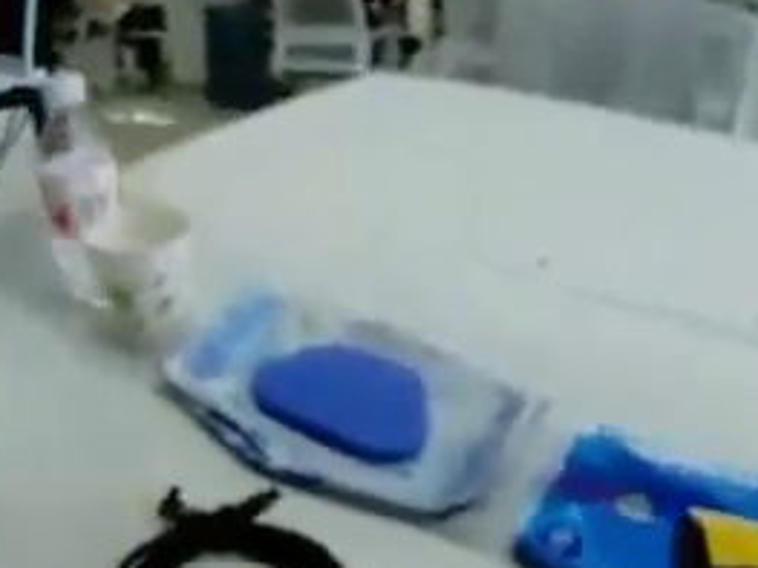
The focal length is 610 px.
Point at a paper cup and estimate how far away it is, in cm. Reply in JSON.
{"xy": [139, 255], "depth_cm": 37.3}
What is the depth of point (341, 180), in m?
0.67
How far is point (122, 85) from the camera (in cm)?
446.7
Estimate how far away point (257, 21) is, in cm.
326.2
